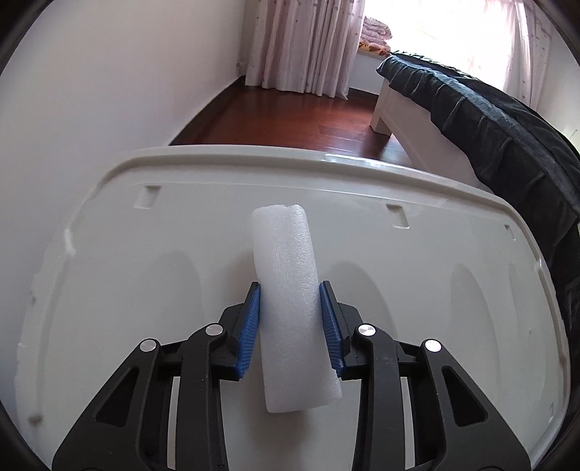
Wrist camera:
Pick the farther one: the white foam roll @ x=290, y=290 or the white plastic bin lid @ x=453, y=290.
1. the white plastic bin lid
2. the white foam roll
1.
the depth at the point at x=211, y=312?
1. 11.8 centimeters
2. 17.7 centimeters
1.
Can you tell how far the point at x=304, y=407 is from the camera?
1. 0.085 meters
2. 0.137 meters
1.
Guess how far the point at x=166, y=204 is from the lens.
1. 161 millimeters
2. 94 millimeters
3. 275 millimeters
1.
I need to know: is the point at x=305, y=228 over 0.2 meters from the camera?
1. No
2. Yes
1.
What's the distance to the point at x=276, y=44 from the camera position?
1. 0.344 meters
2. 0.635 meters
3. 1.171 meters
3.
